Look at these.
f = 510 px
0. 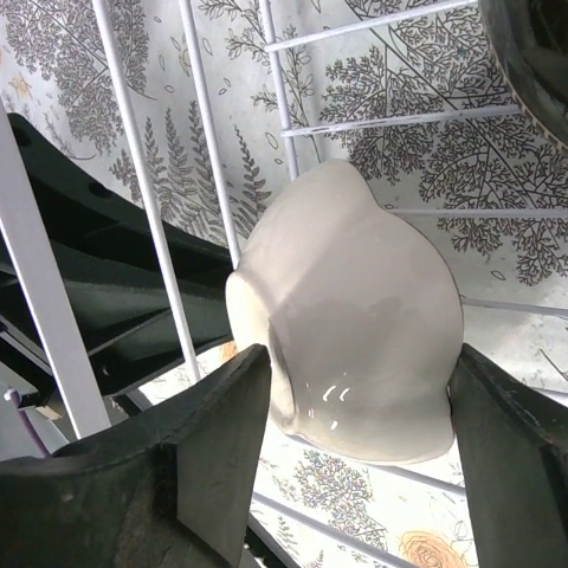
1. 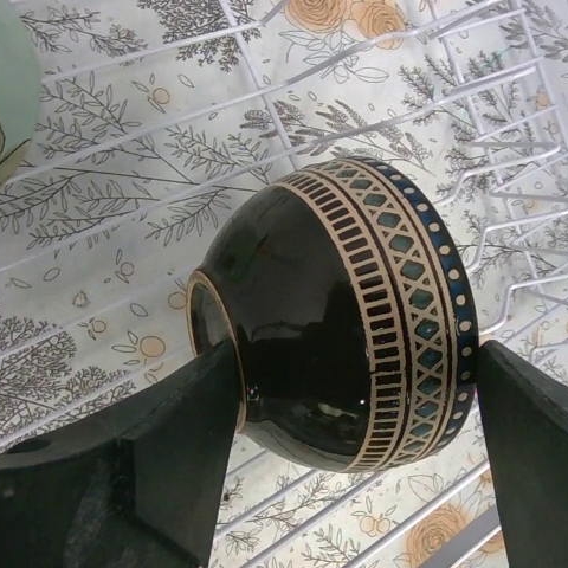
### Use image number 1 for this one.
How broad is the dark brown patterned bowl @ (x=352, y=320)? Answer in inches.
Looks like 2.7 in.

